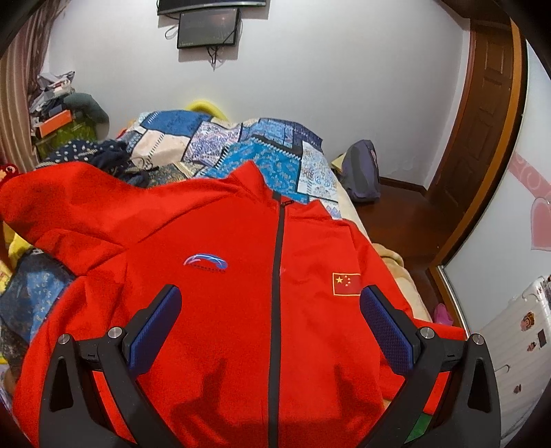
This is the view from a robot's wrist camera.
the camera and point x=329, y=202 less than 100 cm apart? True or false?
True.
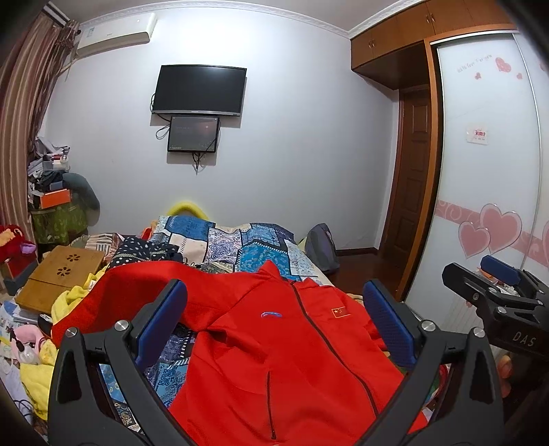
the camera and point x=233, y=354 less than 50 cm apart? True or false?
True.
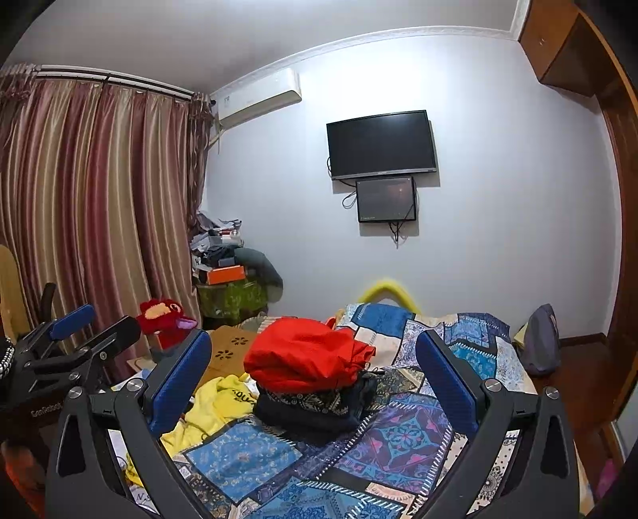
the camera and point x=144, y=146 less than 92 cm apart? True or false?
False.
